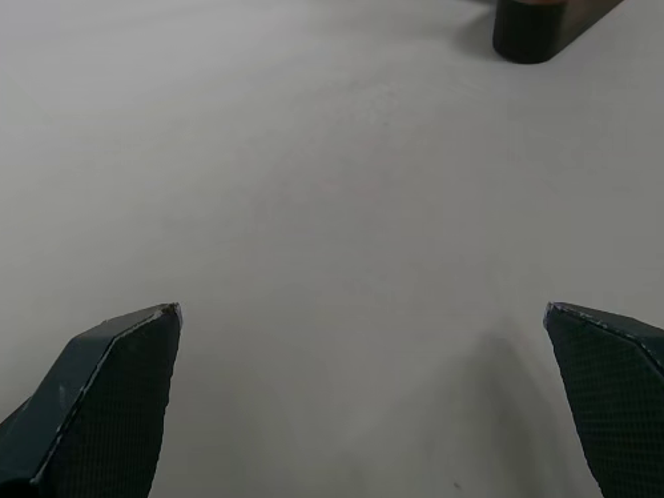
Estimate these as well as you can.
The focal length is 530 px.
Input: In terms of depth, which comes first from the camera: point <458, 40> or point <136, 421>?
Output: point <136, 421>
Input: Find how much deeper point <463, 16> is than point <595, 376> in this image.
Output: 12.4 centimetres
Input: What's the distance from my viewpoint to point <547, 374>?
Output: 10.9 centimetres
Input: What is the depth value of point <237, 144>?
Output: 16.8 centimetres
Input: How far does point <615, 444> sit from point <547, 374>?
Output: 3.1 centimetres
Input: Point <136, 421> from point <595, 376>, distance?
Output: 7.2 centimetres
Input: How far away does point <615, 444> sit from the point where this was shot?
Output: 7.8 centimetres
